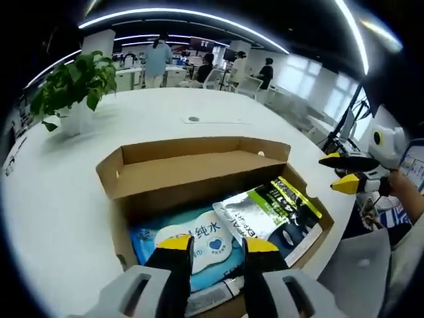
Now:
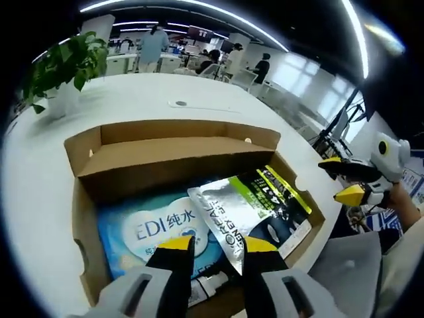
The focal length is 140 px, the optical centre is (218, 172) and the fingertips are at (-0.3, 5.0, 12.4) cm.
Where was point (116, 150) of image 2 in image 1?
[140, 170]
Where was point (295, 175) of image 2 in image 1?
[305, 183]
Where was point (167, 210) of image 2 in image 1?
[195, 223]
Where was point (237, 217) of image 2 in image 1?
[256, 225]
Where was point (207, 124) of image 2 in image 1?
[222, 140]
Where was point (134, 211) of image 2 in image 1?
[164, 225]
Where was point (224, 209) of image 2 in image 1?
[245, 219]
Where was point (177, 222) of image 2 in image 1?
[204, 233]
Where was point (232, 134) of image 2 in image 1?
[246, 148]
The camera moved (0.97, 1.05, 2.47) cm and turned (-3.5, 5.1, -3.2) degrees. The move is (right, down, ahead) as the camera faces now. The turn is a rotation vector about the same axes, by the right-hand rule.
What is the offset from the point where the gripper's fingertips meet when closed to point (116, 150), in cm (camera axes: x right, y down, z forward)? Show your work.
In image 1: (140, 170)
Lens distortion: too large to triangulate
Estimated depth ≈ 16.6 cm
Right of the camera ≈ -15.2 cm
Down from the camera ≈ -3.4 cm
Offset = (right, down, depth) - fingertips = (-15.2, -3.4, 16.6) - (-0.3, 5.0, 12.4) = (-14.9, -8.4, 4.2) cm
Between the fingers? no
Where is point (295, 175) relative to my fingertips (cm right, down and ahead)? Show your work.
In image 1: (305, 183)
Lens distortion: too large to triangulate
Estimated depth ≈ 20.7 cm
Right of the camera ≈ 12.8 cm
Down from the camera ≈ 0.4 cm
Offset = (right, down, depth) - fingertips = (12.8, 0.4, 20.7) - (-0.3, 5.0, 12.4) = (13.1, -4.6, 8.3) cm
Between the fingers? no
